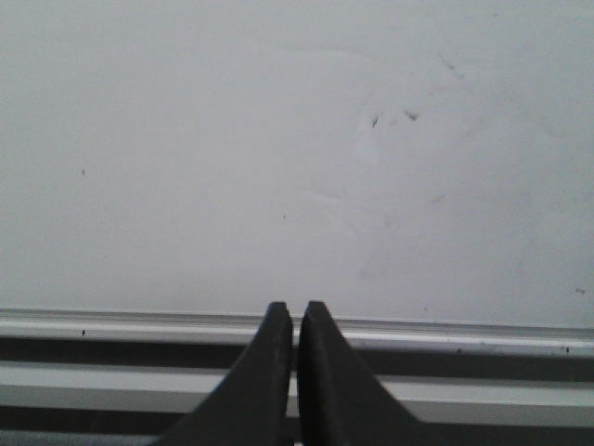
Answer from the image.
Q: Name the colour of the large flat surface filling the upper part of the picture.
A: Pale greyish white
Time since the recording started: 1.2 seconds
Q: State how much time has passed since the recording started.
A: 1.2 seconds have passed since the recording started.
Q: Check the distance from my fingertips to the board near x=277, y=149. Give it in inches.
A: 5.1 inches
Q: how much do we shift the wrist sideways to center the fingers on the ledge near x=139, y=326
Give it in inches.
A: 3.6 inches left
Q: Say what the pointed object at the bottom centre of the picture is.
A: It looks like the dark, tapered tip of the robot's gripper.
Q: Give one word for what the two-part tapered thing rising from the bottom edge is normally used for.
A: Gripping
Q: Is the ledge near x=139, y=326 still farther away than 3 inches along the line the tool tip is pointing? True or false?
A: true
